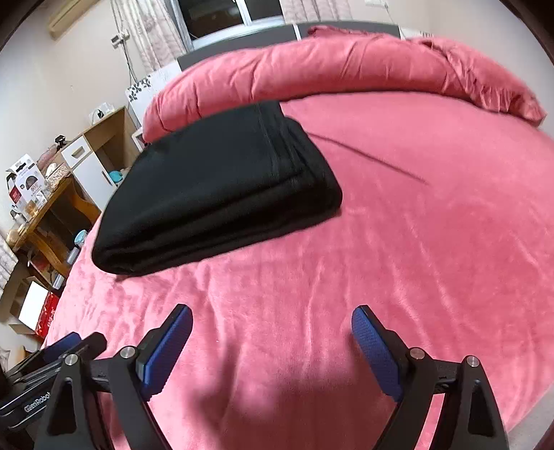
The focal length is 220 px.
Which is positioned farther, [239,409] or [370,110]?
[370,110]

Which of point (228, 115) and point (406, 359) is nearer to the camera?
point (406, 359)

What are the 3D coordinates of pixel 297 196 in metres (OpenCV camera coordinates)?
(0.018, -0.025, 0.195)

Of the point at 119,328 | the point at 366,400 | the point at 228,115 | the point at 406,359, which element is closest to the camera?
the point at 406,359

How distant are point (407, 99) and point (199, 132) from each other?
545mm

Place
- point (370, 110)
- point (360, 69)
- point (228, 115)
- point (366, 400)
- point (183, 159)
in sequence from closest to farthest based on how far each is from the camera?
point (366, 400) → point (183, 159) → point (228, 115) → point (370, 110) → point (360, 69)

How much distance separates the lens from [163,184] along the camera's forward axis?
226 millimetres

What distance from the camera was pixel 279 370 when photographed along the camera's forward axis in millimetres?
136

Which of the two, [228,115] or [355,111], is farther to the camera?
[355,111]

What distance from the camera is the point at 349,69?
0.501m

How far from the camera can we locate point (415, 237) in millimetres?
182

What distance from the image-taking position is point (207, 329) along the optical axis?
17.2 cm

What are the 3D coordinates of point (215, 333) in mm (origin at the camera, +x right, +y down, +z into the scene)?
(-52, 92, 168)

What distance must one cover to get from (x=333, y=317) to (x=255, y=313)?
0.211 feet

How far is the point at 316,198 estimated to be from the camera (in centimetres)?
20.1

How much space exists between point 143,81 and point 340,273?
83.13 inches

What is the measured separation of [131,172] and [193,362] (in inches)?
11.73

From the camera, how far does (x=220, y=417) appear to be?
114 millimetres

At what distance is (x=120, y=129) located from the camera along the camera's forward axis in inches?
65.71

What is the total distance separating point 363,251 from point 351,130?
0.250 metres

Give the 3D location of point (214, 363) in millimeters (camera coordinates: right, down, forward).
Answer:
(-50, 111, 149)

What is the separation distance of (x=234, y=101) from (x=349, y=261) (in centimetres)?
60.0

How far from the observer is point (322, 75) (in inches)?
20.52
